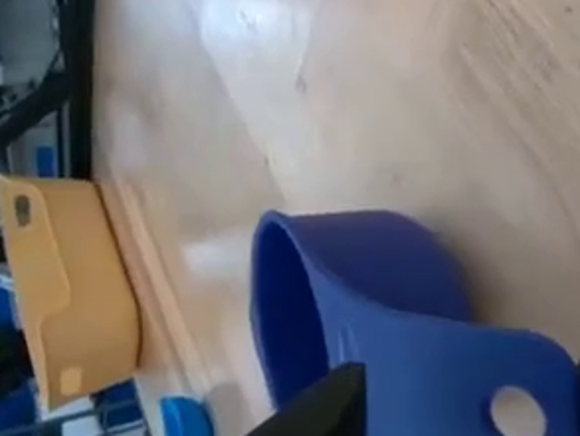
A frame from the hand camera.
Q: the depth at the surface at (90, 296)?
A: 56.2 centimeters.
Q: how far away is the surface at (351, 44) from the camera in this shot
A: 21.4 centimeters.
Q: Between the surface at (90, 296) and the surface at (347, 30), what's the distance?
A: 41.1 centimeters.
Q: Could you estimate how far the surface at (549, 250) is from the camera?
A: 14.4 centimeters.
